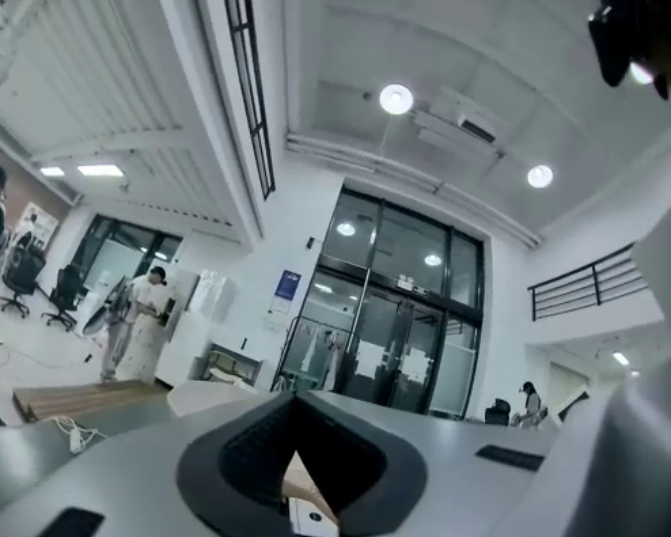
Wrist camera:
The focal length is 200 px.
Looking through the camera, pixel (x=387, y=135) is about 360 centimetres away.
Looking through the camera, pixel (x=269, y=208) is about 324 centimetres away.
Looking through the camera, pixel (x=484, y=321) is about 340 centimetres away.
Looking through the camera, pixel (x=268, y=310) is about 265 centimetres away.
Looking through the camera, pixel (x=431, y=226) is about 411 centimetres away.
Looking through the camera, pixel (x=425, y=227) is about 406 centimetres away.
